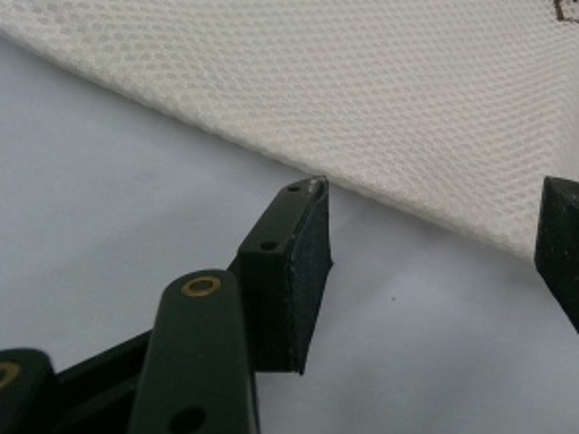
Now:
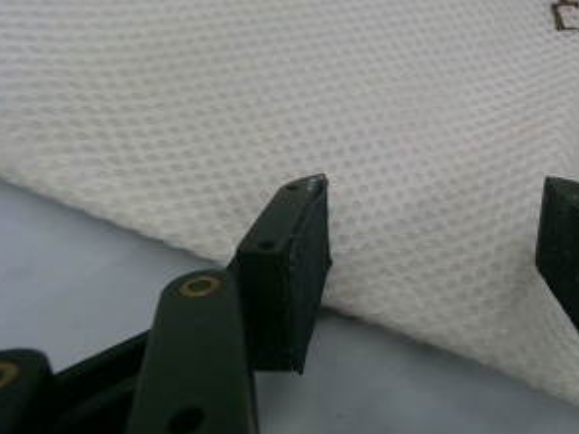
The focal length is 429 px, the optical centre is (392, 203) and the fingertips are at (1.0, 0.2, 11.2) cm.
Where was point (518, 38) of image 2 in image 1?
[524, 24]
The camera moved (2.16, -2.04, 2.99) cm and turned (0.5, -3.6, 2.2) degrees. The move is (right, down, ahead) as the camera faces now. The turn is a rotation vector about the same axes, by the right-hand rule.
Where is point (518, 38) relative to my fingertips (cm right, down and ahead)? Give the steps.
Match in image 1: (524, 24)
Lens distortion: small
With the camera's turn undone = (524, 24) rotated by (-0.5, 3.6, -2.2) degrees = (546, 19)
Shift in x = 546 - 518 = 28 px
Pixels from centre = 546 - 392 = 154 px
Depth = (focal length × move right - pixels from centre × move ahead) / shift = (429 × 2.16 - 154 × 2.99) / 28 = (926.64 - 460.46) / 28 = 466.18 / 28 = 16.6 cm
Right of the camera = (x - centre x) × depth / focal length = (518 - 392) × 16.6 / 429 = 4.9 cm
Down from the camera = (y - centre y) × depth / focal length = (38 - 203) × 16.6 / 429 = -6.4 cm
Offset = (right, down, depth) - fingertips = (4.9, -6.4, 16.6) - (1.0, 0.2, 11.2) = (3.9, -6.6, 5.4) cm
Would closing now pinch that exact spot? no
